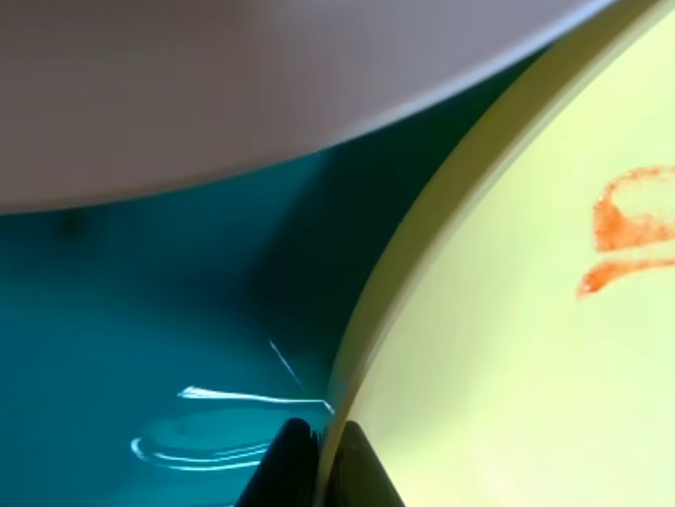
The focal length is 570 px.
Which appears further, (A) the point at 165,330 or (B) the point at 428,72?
(A) the point at 165,330

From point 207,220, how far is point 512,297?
0.06 metres

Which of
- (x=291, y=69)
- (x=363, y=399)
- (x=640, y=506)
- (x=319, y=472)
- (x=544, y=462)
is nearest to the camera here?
(x=291, y=69)

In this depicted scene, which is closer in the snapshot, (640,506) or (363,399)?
(363,399)

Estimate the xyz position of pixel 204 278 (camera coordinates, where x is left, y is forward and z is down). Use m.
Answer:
(0.021, 0.090, 0.004)

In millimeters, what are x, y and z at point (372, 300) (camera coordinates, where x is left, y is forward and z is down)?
(-6, 98, 8)

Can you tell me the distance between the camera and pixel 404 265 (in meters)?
0.09

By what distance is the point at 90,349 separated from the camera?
93 millimetres

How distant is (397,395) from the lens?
0.11 m

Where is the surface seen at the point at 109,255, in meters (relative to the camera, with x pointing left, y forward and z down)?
(0.034, 0.083, 0.000)

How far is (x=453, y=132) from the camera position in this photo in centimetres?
8.7

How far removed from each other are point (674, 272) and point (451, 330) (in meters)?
0.05

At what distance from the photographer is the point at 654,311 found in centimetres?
11.7

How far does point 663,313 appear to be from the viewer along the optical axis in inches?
4.64

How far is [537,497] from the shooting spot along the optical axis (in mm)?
139

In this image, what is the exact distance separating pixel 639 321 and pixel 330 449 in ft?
0.23

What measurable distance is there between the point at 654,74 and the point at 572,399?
6.9 centimetres

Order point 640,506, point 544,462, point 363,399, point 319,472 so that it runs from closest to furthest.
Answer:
point 319,472 → point 363,399 → point 544,462 → point 640,506

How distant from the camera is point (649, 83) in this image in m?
0.09

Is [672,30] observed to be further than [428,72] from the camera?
Yes

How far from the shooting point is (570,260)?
104mm

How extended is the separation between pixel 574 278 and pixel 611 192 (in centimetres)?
1.7
